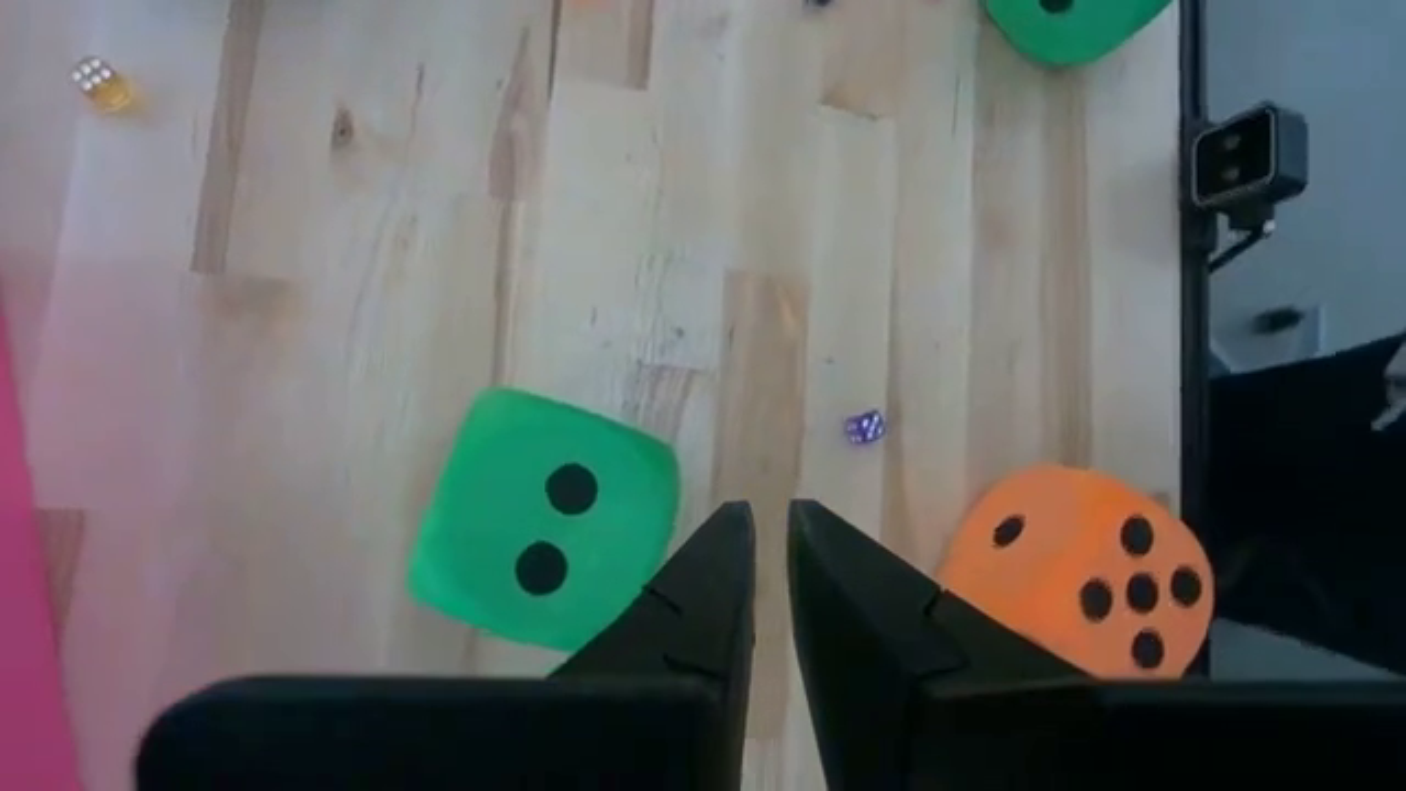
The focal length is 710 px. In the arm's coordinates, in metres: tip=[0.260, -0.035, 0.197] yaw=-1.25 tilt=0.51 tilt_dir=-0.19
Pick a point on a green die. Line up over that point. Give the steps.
Green die: pixel (554, 504)
Going straight down, the gripper lands at: (636, 493)
Offset right in the image ≈ -0.026 m
Offset up in the image ≈ -0.003 m
Image right, in the arm's axes = (cos(yaw), sin(yaw)) = (cos(-1.25), sin(-1.25)) = (0.315, -0.949)
Image up, in the arm's axes = (-sin(yaw), cos(yaw)) = (0.949, 0.315)
Move = offset right × image right + offset up × image up = -0.026 × (0.315, -0.949) + (-0.003) × (0.949, 0.315) = (-0.011, 0.024) m
New position = tip + move = (0.260, -0.035) + (-0.011, 0.024) = (0.249, -0.011) m
Length of the move = √((-0.011)² + 0.024²) = 0.026 m
Lined up before the move (within 0.02 m)? 0.026 ≥ 0.02, so no
